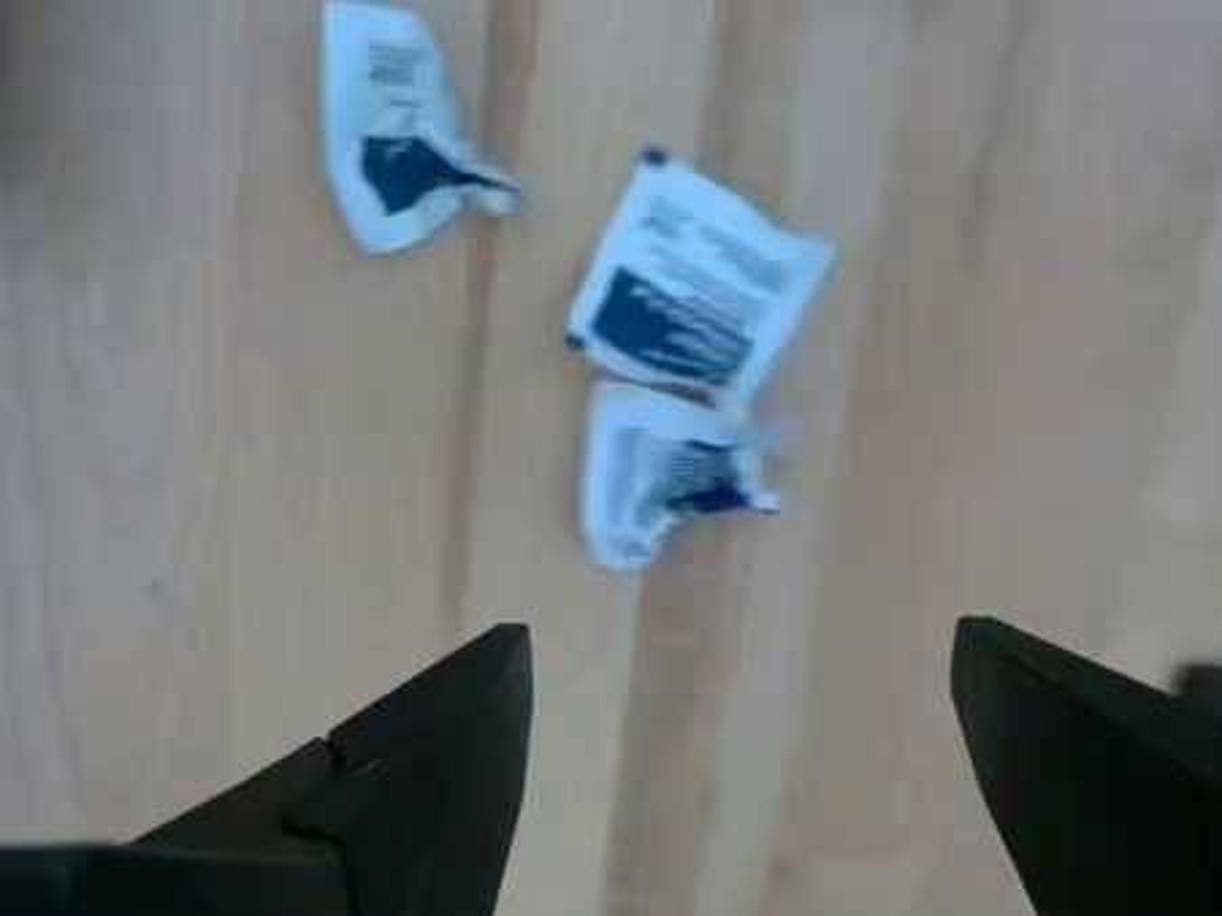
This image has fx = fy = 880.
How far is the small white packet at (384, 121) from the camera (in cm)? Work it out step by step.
Real size ≈ 2.7 cm
Endpoints: (323, 147), (451, 94)
Size in the image = √((451 - 323)² + (147 - 94)²) = 139 px
Distance from the camera = focal length × real size / size in the image = 880 × 2.7 / 139 = 17.1 cm
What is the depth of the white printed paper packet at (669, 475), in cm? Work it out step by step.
Real size ≈ 4.3 cm
Endpoints: (581, 475), (765, 475)
Size in the image = 765 - 581 = 184 px
Distance from the camera = focal length × real size / size in the image = 880 × 4.3 / 184 = 20.6 cm
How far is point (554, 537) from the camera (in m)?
0.202
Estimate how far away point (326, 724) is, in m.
0.201
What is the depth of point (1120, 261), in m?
0.218
